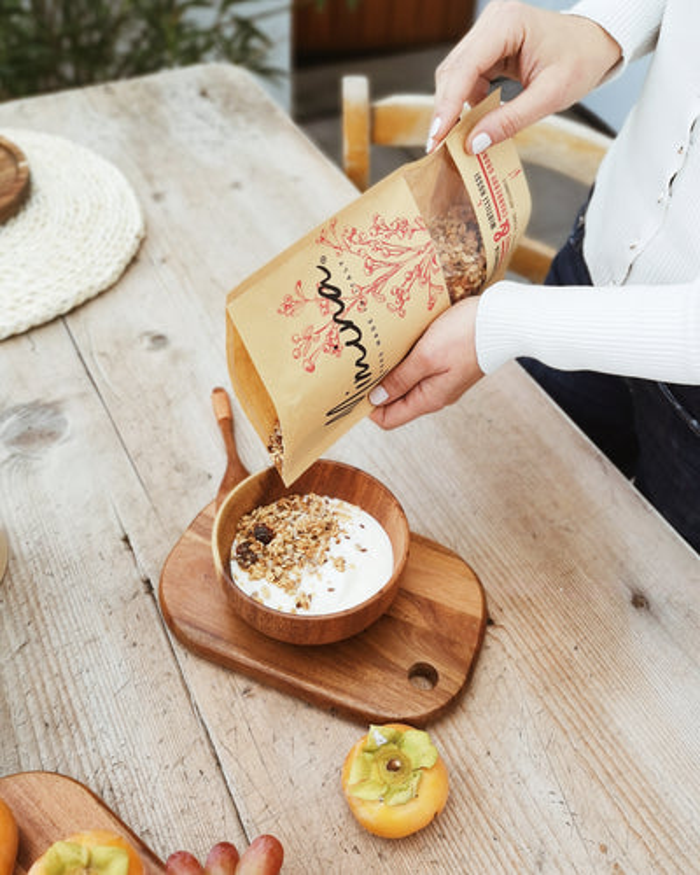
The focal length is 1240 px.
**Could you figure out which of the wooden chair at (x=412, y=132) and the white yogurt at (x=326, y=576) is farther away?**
the wooden chair

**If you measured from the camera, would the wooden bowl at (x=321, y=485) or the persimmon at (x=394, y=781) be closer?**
the persimmon

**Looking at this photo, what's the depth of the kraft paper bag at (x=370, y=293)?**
85.6 cm

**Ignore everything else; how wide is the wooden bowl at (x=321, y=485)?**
13.9 cm

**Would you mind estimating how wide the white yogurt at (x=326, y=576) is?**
9.9 cm

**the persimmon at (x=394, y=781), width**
6.7 cm

